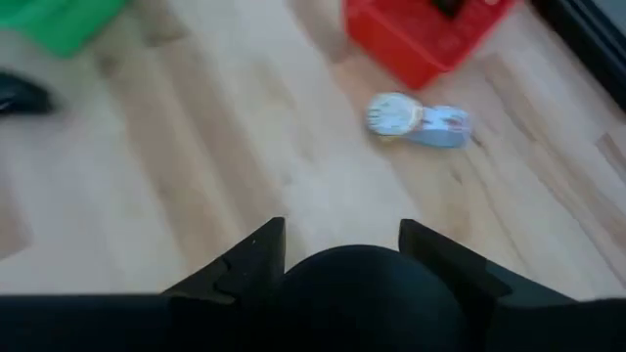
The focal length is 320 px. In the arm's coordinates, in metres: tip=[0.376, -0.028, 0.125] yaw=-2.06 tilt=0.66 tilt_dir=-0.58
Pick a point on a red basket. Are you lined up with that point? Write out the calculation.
Red basket: at (428, 35)
Spot straight below the gripper: (314, 254)
Error right in the picture ≈ 0.108 m
Error up in the picture ≈ 0.201 m
Picture right, in the arm's axes = (cos(yaw), sin(yaw)) = (cos(-2.06), sin(-2.06)) = (-0.470, -0.883)
Picture up, in the arm's axes = (-sin(yaw), cos(yaw)) = (0.883, -0.470)
Move = error right · picture right + error up · picture up = 0.108 · (-0.470, -0.883) + 0.201 · (0.883, -0.470) = (0.127, -0.190) m
Target = tip + move = (0.376, -0.028) + (0.127, -0.190) = (0.503, -0.218) m
Distance to move = √(0.127² + (-0.190)²) = 0.229 m
Lined up (within 0.02 m)? 0.229 ≥ 0.02, so no
